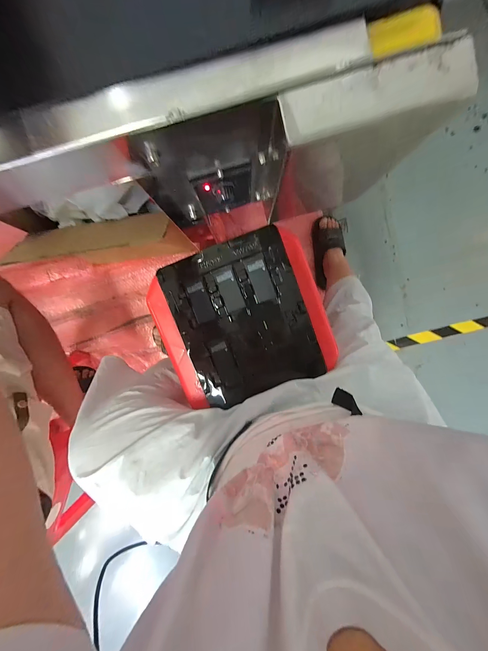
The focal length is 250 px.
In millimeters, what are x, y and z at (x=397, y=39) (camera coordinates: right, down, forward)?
(94, -174, 150)

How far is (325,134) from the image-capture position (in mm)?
159

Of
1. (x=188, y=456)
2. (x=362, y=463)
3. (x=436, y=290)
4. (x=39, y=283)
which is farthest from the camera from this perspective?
(x=436, y=290)

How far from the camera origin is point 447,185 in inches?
33.27

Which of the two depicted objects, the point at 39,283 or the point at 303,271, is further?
the point at 39,283

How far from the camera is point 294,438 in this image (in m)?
0.222

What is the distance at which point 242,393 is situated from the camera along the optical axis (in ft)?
1.445

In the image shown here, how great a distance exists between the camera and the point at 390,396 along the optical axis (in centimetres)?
41.1

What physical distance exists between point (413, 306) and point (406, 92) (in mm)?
1167

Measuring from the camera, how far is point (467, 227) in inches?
32.99

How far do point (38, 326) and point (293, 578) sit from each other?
2.179 ft

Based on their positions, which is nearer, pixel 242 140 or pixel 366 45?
pixel 366 45

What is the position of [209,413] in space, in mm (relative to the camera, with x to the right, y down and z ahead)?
(-61, 152, 426)

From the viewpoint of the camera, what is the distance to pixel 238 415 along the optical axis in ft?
1.319

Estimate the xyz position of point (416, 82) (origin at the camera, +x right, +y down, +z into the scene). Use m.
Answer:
(0.107, -0.152, 0.153)

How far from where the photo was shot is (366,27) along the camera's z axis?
0.492ft

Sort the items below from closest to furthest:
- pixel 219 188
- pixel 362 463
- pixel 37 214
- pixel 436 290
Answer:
pixel 362 463, pixel 219 188, pixel 37 214, pixel 436 290

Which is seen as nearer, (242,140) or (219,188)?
(242,140)

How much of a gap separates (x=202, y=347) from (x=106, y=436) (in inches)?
7.66

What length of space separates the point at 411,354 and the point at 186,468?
991 millimetres

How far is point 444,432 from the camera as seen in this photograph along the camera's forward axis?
0.599ft

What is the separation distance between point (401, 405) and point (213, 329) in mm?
334

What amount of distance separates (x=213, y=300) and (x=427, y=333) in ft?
3.073
